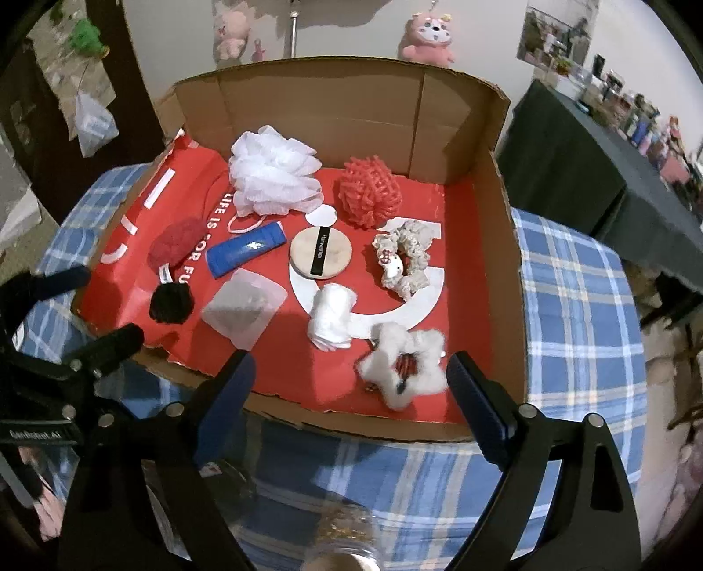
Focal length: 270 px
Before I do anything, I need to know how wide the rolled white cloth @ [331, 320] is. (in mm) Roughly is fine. 30 millimetres
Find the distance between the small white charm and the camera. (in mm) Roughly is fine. 204 millimetres
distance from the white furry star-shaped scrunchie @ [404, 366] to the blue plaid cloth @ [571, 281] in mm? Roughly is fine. 224 millimetres
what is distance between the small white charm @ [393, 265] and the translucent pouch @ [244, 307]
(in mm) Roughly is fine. 121 millimetres
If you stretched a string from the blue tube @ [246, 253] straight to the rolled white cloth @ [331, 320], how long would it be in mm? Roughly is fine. 103 millimetres
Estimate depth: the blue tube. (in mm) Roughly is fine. 227 millimetres
